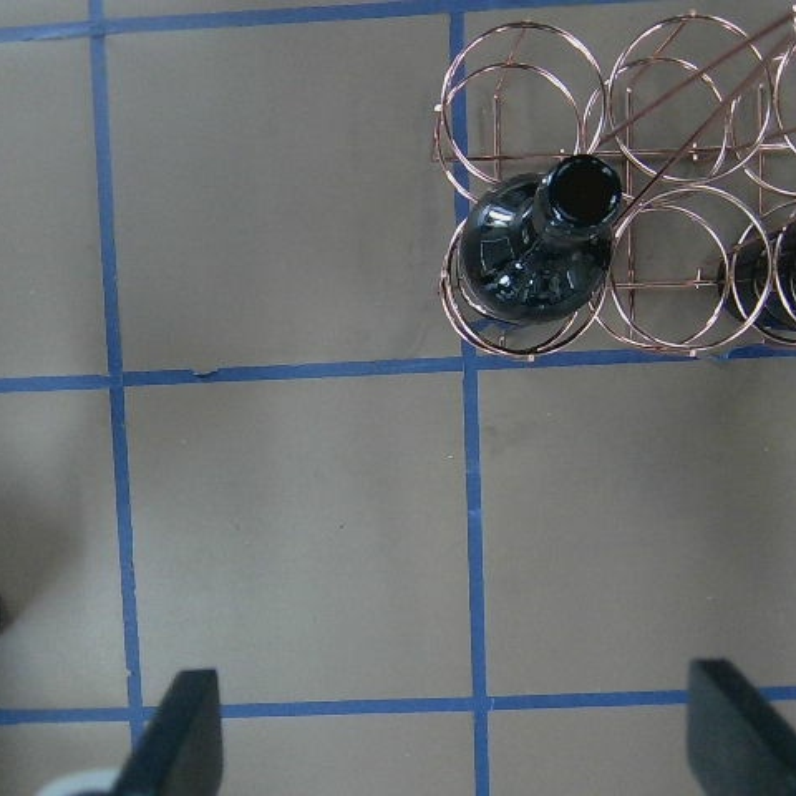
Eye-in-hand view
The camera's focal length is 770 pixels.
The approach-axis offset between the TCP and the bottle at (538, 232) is 5.8 inches.
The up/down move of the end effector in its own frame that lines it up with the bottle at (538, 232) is 4.3 inches up.
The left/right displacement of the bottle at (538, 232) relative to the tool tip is 1.7 inches to the right.
